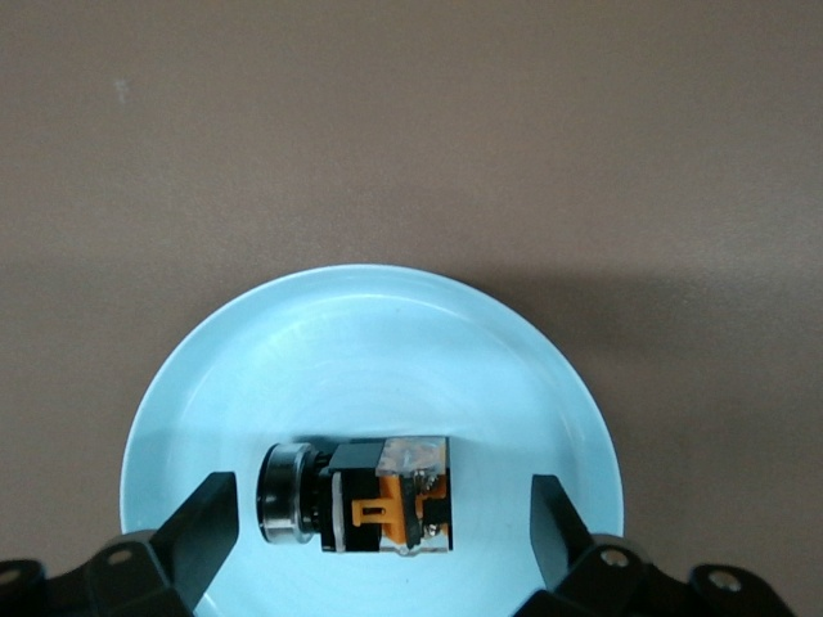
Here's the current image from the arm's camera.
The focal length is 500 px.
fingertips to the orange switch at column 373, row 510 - 0.2 in
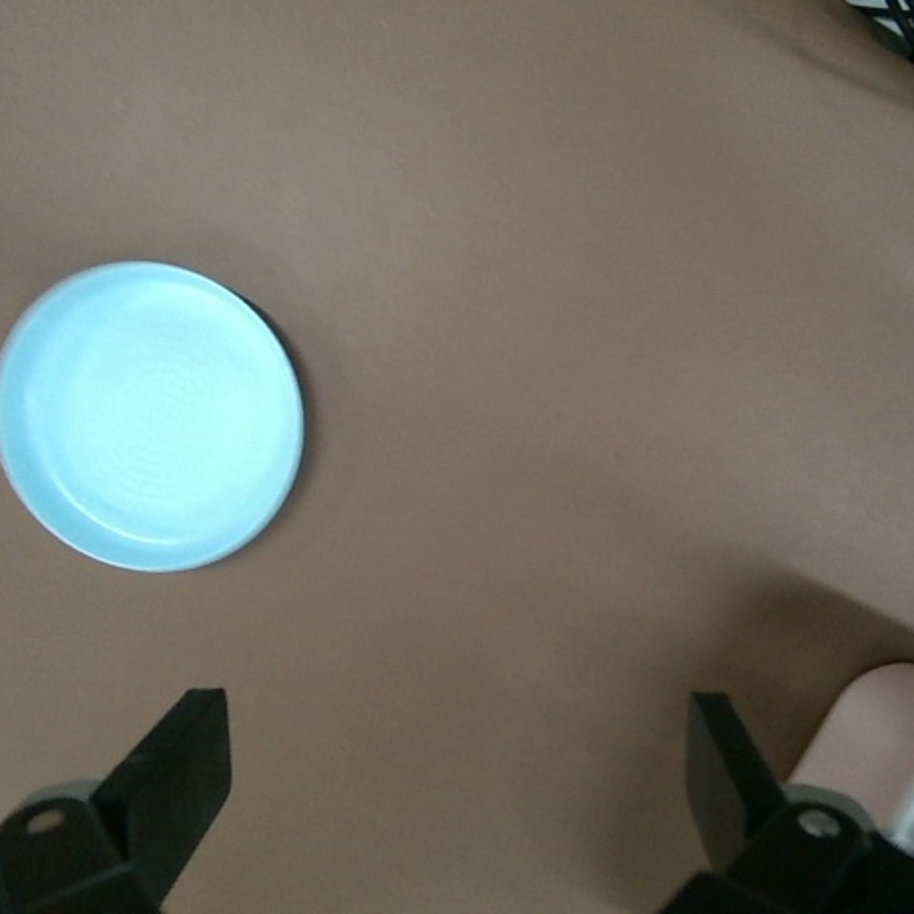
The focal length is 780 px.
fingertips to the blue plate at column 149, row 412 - 15.1 in
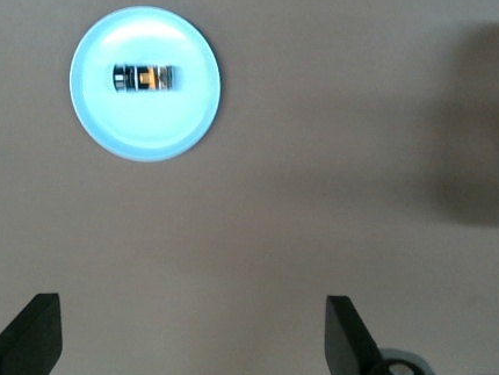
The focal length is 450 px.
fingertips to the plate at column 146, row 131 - 16.8 in
